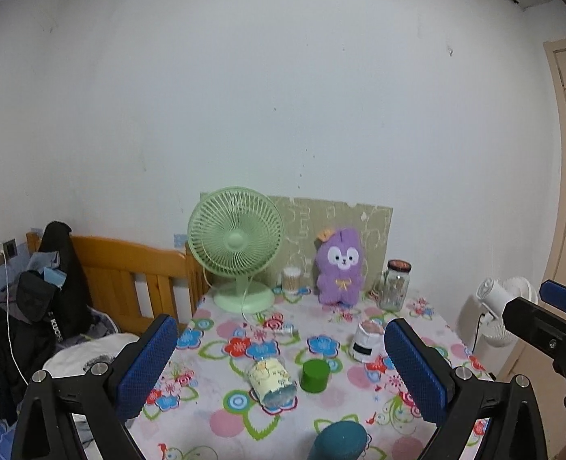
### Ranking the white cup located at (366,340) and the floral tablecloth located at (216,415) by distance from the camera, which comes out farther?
The white cup

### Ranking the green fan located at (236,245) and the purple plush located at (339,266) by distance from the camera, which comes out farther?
The purple plush

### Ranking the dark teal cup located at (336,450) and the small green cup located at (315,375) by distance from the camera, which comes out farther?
The small green cup

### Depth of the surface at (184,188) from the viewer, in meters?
0.721 meters

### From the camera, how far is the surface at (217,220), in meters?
0.527 meters

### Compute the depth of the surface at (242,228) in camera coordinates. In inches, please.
20.9 inches

